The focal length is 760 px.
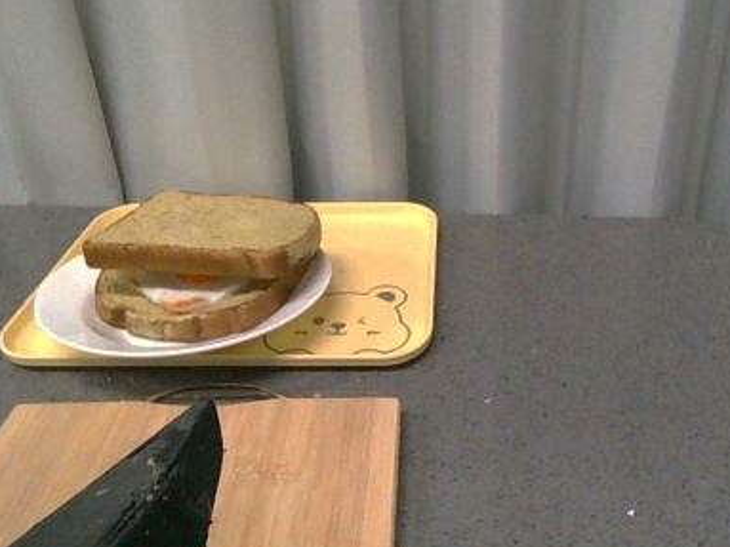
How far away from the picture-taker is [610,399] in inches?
19.15

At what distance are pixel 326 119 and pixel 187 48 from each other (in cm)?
13.2

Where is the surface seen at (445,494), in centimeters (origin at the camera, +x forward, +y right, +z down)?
(43.4, 4.6, 12.6)

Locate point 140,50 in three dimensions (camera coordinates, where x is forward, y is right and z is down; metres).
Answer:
(0.678, -0.193, -0.194)

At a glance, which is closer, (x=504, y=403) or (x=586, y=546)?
(x=586, y=546)

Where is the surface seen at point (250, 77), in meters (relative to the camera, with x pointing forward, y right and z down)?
(0.680, -0.099, -0.174)

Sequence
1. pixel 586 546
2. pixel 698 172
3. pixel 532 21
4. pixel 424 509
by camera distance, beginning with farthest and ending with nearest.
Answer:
1. pixel 698 172
2. pixel 532 21
3. pixel 424 509
4. pixel 586 546

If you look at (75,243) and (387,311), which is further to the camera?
(75,243)

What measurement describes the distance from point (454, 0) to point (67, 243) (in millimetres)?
410

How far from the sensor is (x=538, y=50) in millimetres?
657

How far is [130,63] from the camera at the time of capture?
693 millimetres

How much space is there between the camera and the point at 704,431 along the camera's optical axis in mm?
455

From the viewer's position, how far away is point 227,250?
523 mm

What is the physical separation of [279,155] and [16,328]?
0.883 ft

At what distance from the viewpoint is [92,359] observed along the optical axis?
559 millimetres

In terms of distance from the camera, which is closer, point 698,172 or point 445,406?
point 445,406

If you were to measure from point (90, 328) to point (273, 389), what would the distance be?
0.440 feet

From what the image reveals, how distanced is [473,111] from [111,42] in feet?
1.068

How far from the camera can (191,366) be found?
557 mm

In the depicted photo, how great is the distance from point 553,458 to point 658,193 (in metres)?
0.348

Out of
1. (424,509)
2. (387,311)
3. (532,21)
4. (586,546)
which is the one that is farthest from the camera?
(532,21)

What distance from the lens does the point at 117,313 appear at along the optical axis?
21.44 inches

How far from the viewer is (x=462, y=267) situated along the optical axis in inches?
25.34
